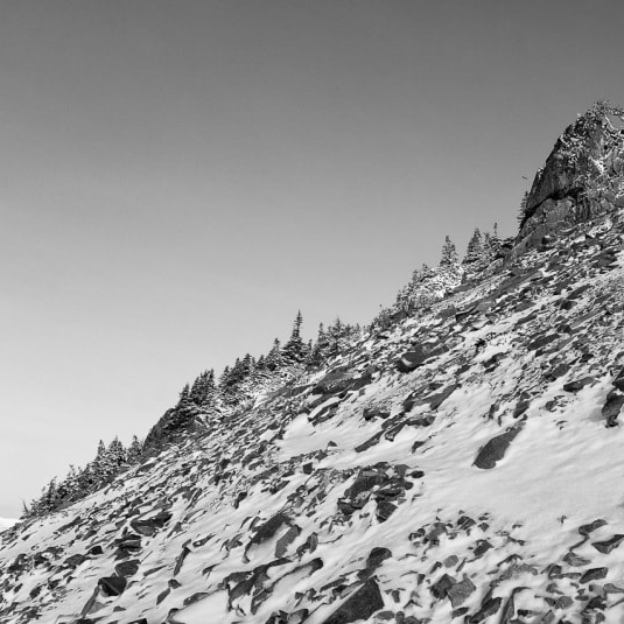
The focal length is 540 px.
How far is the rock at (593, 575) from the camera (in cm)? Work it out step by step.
Edge pixels: (579, 578), (608, 570)
Real size ≈ 37.8 cm
Apparent size = sqrt((608 - 579)^2 + (578 - 570)^2) = 30 px
Distance = focal length * real size / apparent size = 540 * 37.8 / 30 = 680.4 cm
